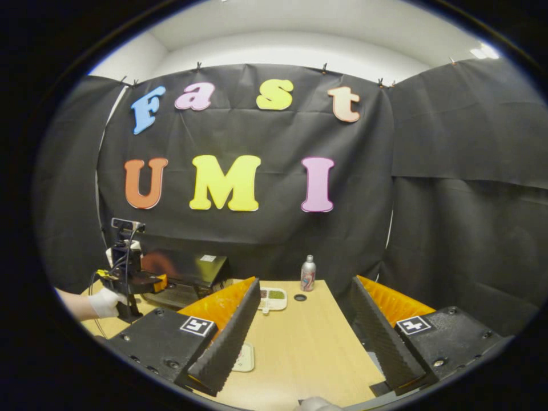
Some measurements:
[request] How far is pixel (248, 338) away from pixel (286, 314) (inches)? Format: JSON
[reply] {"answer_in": 7.4}
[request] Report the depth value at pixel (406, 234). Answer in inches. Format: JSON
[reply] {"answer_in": 26.7}
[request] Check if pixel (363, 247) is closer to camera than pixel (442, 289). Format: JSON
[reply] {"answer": false}
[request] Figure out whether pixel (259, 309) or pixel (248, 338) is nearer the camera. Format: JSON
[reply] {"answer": "pixel (248, 338)"}
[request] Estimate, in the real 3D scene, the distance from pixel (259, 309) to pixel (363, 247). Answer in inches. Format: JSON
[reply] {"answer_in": 25.2}
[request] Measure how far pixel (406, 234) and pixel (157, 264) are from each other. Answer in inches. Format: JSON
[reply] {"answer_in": 42.8}
